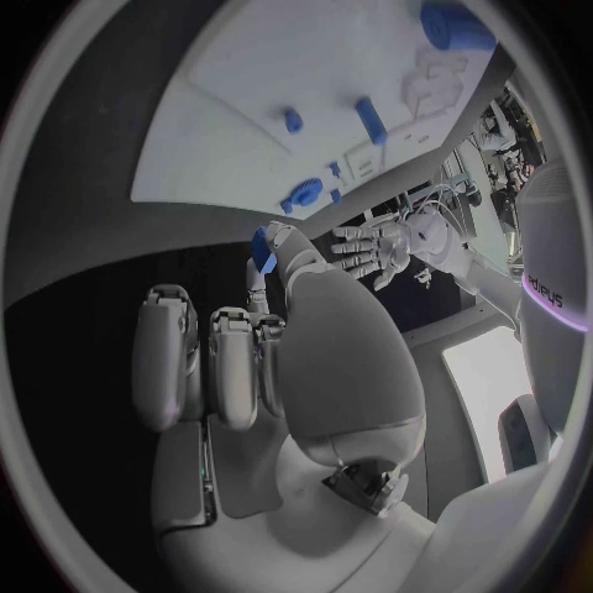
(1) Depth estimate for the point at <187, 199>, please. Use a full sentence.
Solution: The point at <187, 199> appears at a camera distance of 154 mm.
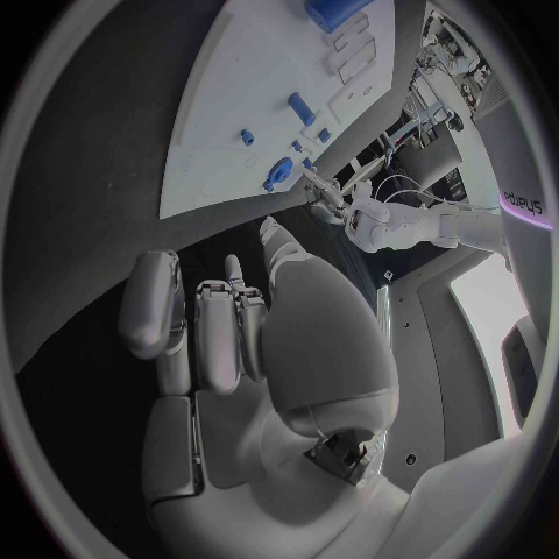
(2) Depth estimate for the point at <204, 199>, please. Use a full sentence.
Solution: The point at <204, 199> appears at a camera distance of 234 mm.
